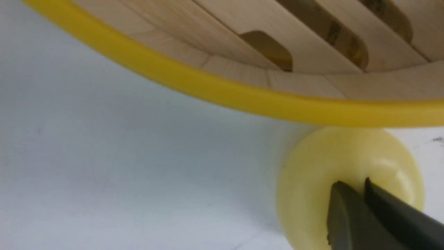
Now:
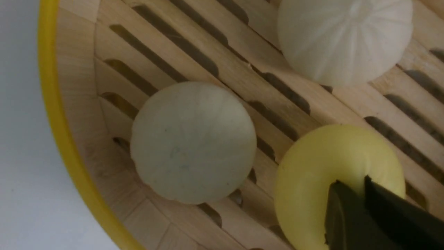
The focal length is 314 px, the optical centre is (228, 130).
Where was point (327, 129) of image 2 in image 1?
moved
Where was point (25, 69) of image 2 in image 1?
out of view
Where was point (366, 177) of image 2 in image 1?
on the gripper
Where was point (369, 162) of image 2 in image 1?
moved
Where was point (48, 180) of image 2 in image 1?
out of view
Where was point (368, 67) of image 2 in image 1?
out of view
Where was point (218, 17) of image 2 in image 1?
out of view
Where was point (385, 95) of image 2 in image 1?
out of view
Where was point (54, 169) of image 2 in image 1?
out of view
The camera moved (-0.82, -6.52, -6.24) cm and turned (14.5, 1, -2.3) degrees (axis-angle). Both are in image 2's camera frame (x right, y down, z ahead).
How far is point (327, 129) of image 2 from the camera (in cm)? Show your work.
Match in image 1: it moved, so can't triangulate
Depth ~ 12.1 cm
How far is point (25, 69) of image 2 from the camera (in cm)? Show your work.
Match in image 1: out of view, so can't triangulate
Depth ~ 17.6 cm
